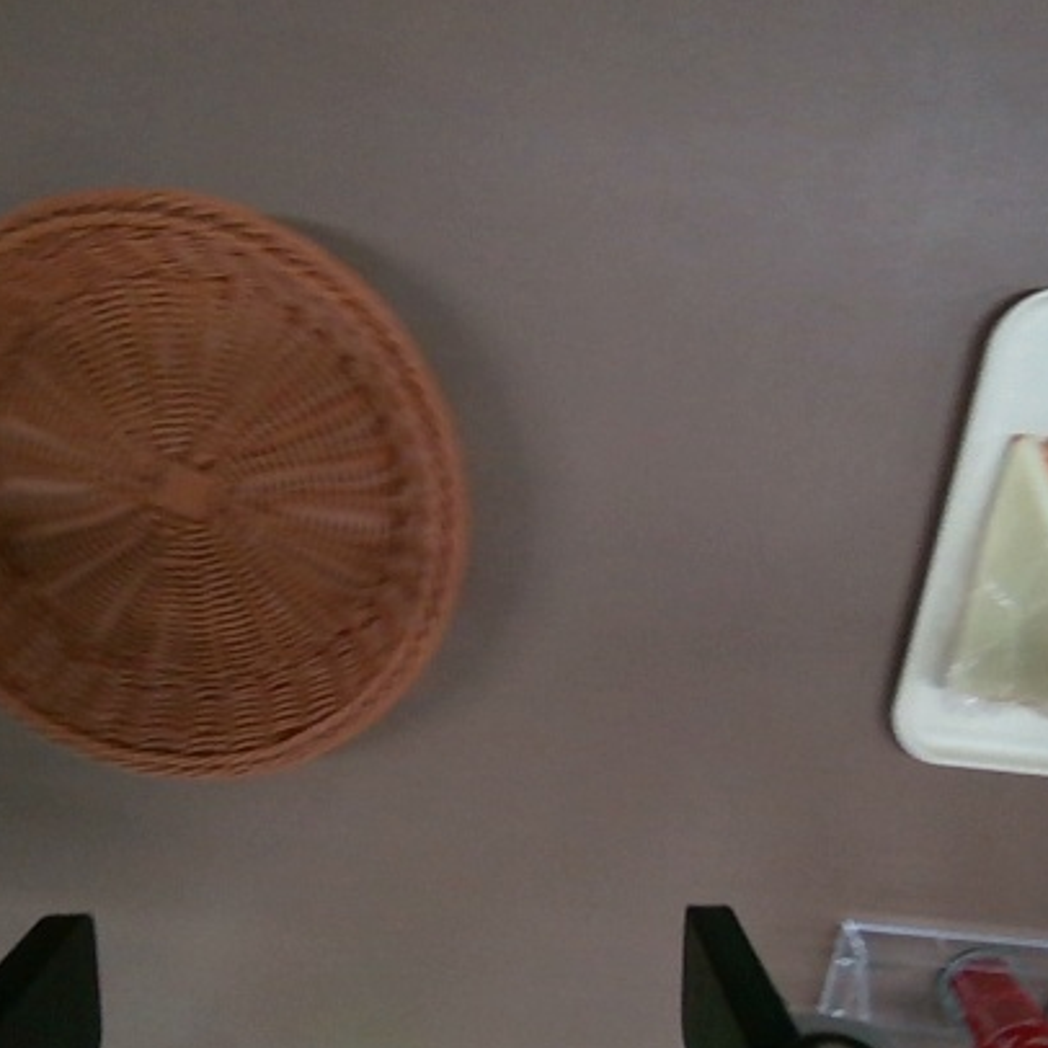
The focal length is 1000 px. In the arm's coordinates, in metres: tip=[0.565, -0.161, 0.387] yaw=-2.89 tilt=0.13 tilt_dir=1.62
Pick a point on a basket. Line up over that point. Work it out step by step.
Basket: at (163, 481)
Spot straight below the gripper: (521, 471)
Gap right in the picture ≈ -0.187 m
Gap up in the picture ≈ -0.002 m
Picture right, in the arm's axes = (cos(yaw), sin(yaw)) = (cos(-2.89), sin(-2.89)) = (-0.969, -0.249)
Picture up, in the arm's axes = (-sin(yaw), cos(yaw)) = (0.249, -0.969)
Move = gap right × picture right + gap up × picture up = -0.187 × (-0.969, -0.249) + (-0.002) × (0.249, -0.969) = (0.181, 0.049) m
Target = tip + move = (0.565, -0.161) + (0.181, 0.049) = (0.746, -0.112) m
Distance to move = √(0.181² + 0.049²) = 0.188 m
Lined up before moving (within 0.02 m)? 0.188 ≥ 0.02, so no
